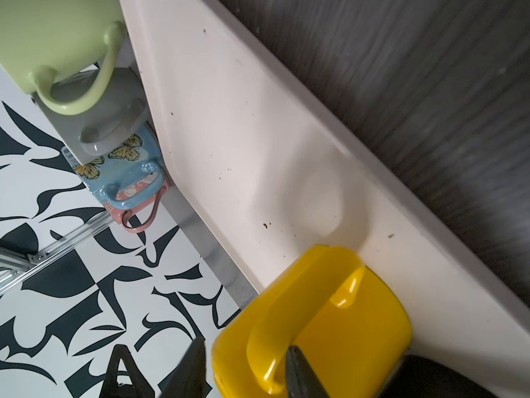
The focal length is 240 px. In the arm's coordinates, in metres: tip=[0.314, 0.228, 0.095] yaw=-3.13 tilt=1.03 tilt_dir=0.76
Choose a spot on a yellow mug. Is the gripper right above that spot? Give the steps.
Yellow mug: at (44, 36)
Spot straight below the gripper: (375, 233)
Offset right in the image ≈ -0.247 m
Offset up in the image ≈ 0.006 m
Image right, in the arm's axes = (cos(yaw), sin(yaw)) = (cos(-3.13), sin(-3.13)) = (-1.000, -0.012)
Image up, in the arm's axes = (-sin(yaw), cos(yaw)) = (0.012, -1.000)
Move = offset right × image right + offset up × image up = -0.247 × (-1.000, -0.012) + 0.006 × (0.012, -1.000) = (0.247, -0.003) m
Target = tip + move = (0.314, 0.228) + (0.247, -0.003) = (0.561, 0.225) m
Distance to move = √(0.247² + (-0.003)²) = 0.247 m
Lined up (within 0.02 m)? 0.247 ≥ 0.02, so no
